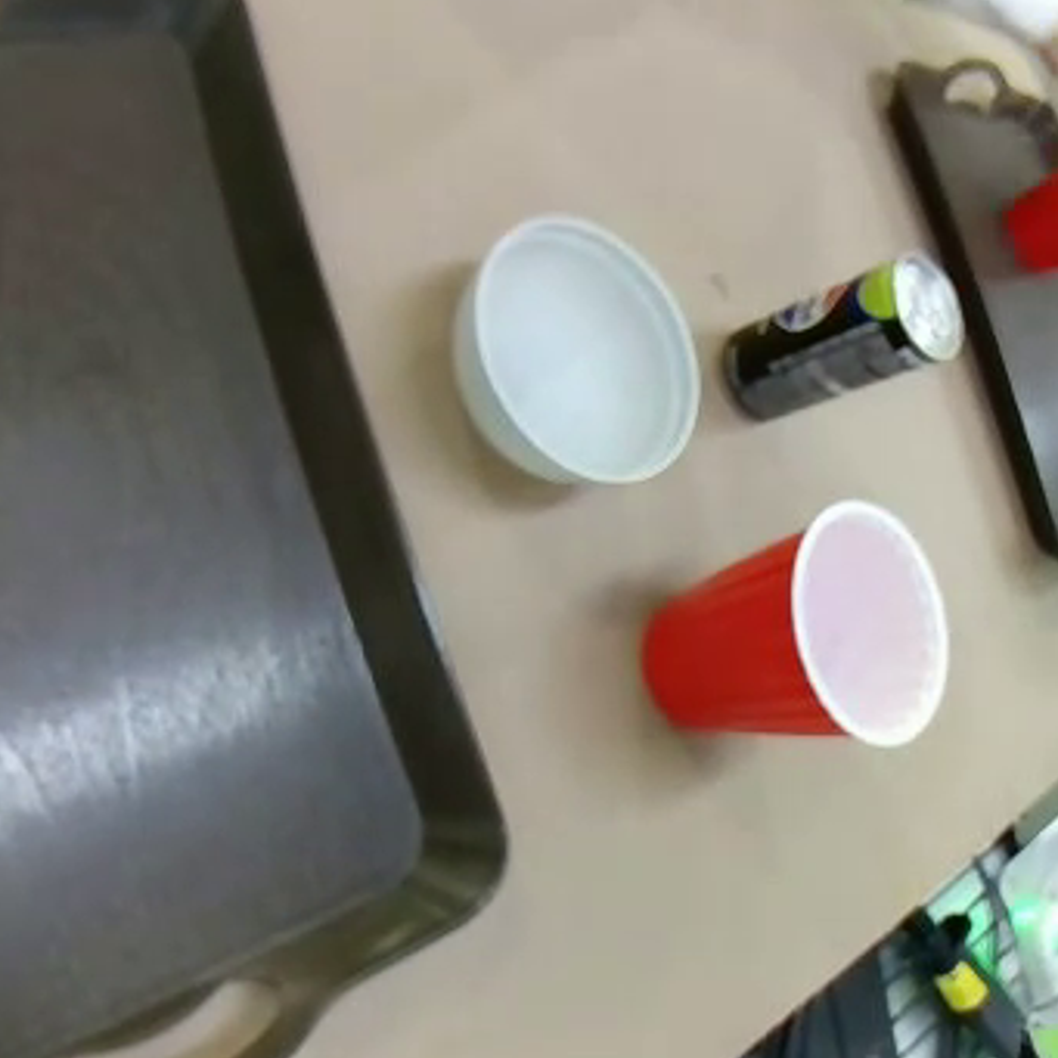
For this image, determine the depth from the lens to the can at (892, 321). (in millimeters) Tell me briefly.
The depth of the can at (892, 321) is 477 millimeters.
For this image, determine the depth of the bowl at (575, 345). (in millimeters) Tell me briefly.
The depth of the bowl at (575, 345) is 479 millimeters.
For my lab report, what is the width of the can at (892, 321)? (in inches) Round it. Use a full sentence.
The real width of the can at (892, 321) is roughly 2 inches.
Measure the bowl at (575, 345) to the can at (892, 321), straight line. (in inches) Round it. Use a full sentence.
A straight line from the bowl at (575, 345) to the can at (892, 321) would be 6 inches long.
